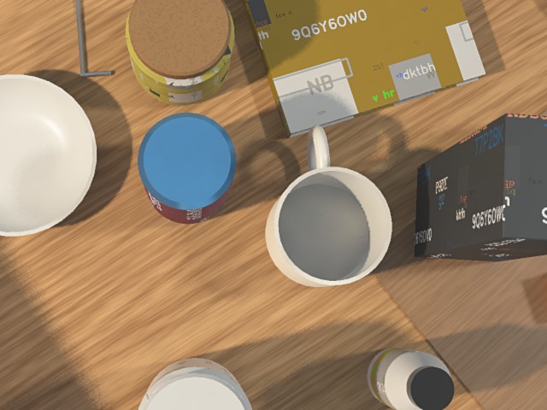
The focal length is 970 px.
camera-to-jar at (180, 48) distance ... 677 millimeters
depth offset the mug at (328, 223) relative to the can at (187, 166) ... 124 millimeters
less depth (the bottle at (410, 380) vs the surface at (425, 141)) ... the bottle at (410, 380)
the surface at (62, 152) observed depth ... 752 millimeters
